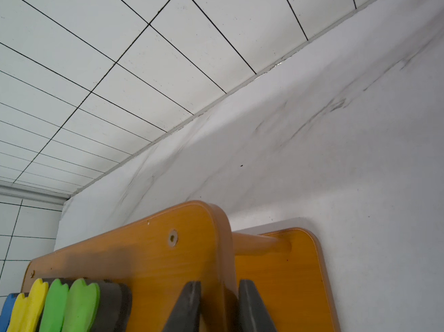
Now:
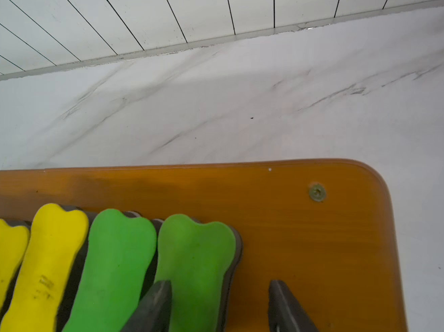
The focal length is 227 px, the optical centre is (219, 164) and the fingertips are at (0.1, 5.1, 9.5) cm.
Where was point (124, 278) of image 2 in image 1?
out of view
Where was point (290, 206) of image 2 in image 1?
[157, 259]
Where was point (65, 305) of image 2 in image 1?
out of view
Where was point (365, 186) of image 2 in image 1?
[200, 224]
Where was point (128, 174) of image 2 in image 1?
[86, 247]
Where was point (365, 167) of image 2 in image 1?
[202, 206]
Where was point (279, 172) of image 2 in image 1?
[153, 225]
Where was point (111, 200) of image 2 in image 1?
[78, 269]
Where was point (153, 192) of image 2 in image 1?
[94, 259]
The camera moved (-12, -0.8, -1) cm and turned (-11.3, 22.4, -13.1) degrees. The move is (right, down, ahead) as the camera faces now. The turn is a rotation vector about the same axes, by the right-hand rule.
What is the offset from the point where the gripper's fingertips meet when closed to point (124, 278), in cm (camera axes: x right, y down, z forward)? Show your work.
In image 1: out of view, so can't triangulate
Estimated depth ≈ 10.5 cm
Right of the camera ≈ -4.4 cm
Down from the camera ≈ 4.9 cm
From the fingertips = (right, down, depth) − fingertips = (-4.4, 4.9, 10.5) − (0.1, 5.1, 9.5) = (-4.5, -0.2, 1.0) cm
Between the fingers? maybe
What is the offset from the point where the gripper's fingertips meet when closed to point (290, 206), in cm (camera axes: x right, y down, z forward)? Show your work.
In image 1: (157, 259)
Lens distortion: small
With the camera's turn undone = (157, 259) rotated by (11.3, -22.4, 13.1) degrees = (32, 195)
Parallax in x = 32 − 290 = -258 px
Pixels from centre = 32 − 219 = -187 px
Depth = (focal length × move right − pixels from centre × move ahead) / parallax = (227 × (-12) − (-187) × (-1)) / (-258) = (-2724 − 187) / (-258) = -2911 / (-258) = 11.3 cm
Right of the camera ≈ 3.6 cm
Down from the camera ≈ 1.9 cm
From the fingertips = (right, down, depth) − fingertips = (3.6, 1.9, 11.3) − (0.1, 5.1, 9.5) = (3.5, -3.2, 1.8) cm
Between the fingers? no
